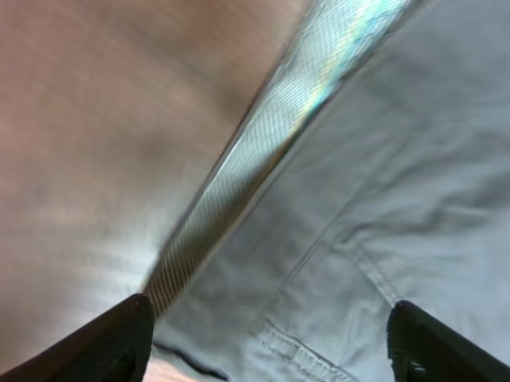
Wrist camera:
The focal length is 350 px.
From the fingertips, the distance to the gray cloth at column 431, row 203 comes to 0.104 m.
